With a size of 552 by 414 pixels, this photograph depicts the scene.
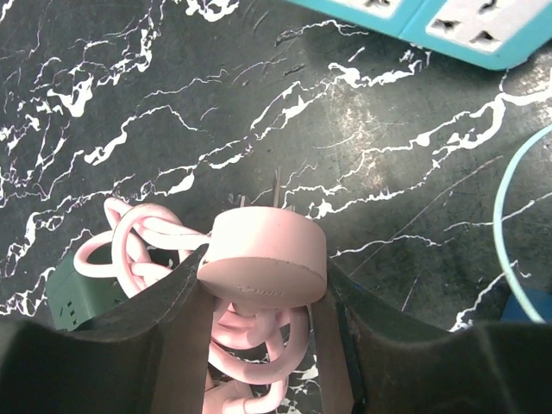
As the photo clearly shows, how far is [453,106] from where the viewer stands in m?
0.201

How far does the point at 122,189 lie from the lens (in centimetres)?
30.1

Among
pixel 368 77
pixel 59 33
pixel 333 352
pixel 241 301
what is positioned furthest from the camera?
pixel 59 33

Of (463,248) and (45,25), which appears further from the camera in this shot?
(45,25)

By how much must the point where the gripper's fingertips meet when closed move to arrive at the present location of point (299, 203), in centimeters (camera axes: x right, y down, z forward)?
(2.1, -2.1, 9.1)

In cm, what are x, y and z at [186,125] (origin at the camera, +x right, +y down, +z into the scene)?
(-6.5, -5.9, 27.1)

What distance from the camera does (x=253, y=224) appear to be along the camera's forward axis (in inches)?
3.91

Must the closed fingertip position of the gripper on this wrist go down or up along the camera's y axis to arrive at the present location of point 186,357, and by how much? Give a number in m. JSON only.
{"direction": "down", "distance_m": 0.017}

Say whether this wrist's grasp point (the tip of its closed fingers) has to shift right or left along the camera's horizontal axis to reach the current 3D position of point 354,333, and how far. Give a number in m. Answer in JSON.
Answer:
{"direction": "right", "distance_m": 0.021}

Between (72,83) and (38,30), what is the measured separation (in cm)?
6.6

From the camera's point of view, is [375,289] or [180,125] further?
[180,125]

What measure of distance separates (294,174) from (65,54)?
237mm

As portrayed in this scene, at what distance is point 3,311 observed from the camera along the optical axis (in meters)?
0.382

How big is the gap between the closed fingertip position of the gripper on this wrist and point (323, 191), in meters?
0.096

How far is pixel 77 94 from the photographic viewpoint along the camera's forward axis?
1.033 feet

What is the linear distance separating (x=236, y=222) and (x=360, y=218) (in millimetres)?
139

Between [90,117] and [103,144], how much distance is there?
2.7 cm

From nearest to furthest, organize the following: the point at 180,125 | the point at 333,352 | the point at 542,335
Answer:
the point at 542,335 < the point at 333,352 < the point at 180,125

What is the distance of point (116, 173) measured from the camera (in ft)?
0.994

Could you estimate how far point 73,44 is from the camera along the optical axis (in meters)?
0.312

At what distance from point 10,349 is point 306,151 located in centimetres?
21.3

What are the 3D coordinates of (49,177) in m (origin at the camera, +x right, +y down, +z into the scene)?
(-0.208, -0.027, 0.336)

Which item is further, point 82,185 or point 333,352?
point 82,185

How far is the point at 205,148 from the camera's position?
26.6 centimetres

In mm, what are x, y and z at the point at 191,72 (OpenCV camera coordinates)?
(-60, -97, 266)

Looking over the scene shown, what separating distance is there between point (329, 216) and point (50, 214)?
0.872ft

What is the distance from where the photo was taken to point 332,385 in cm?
9.1
